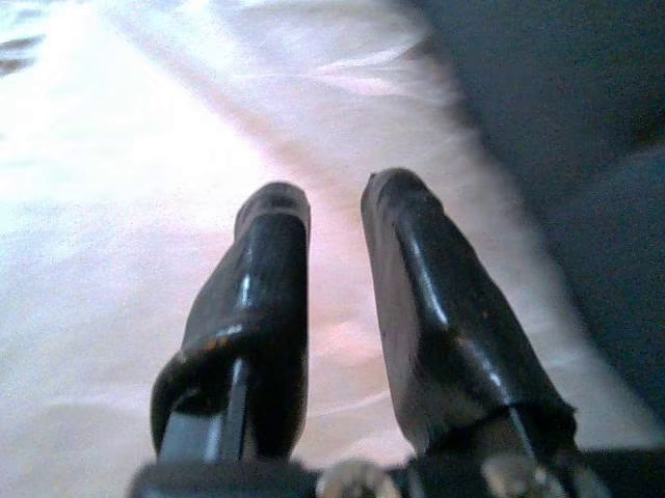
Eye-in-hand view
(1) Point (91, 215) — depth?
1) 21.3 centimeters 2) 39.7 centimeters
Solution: 1) 21.3 centimeters
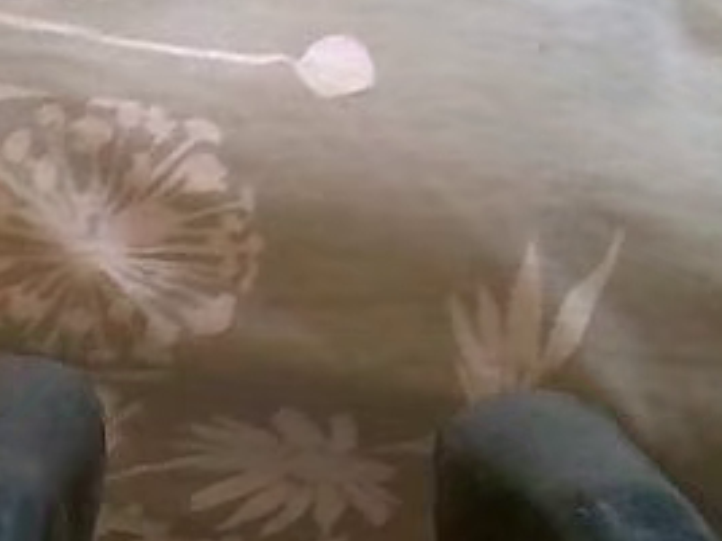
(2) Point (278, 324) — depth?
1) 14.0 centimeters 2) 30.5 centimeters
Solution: 2) 30.5 centimeters
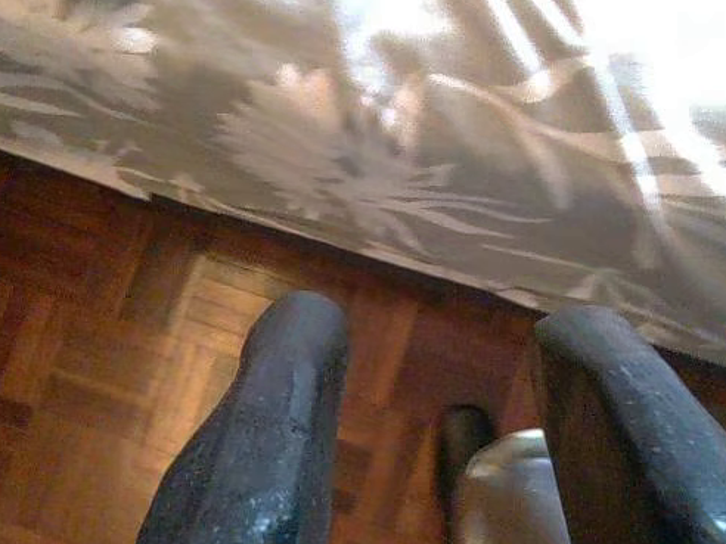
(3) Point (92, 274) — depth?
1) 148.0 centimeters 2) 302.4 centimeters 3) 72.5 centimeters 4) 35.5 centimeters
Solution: 3) 72.5 centimeters
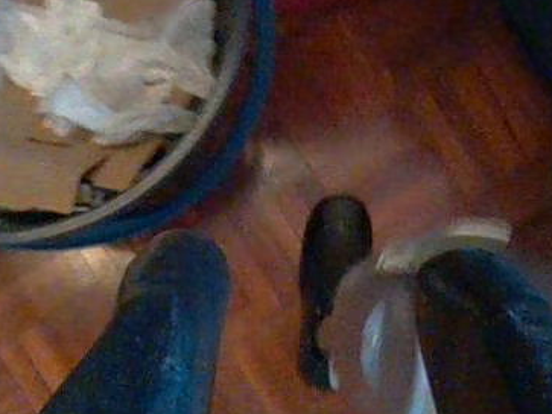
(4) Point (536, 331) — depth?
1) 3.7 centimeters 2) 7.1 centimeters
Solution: 2) 7.1 centimeters
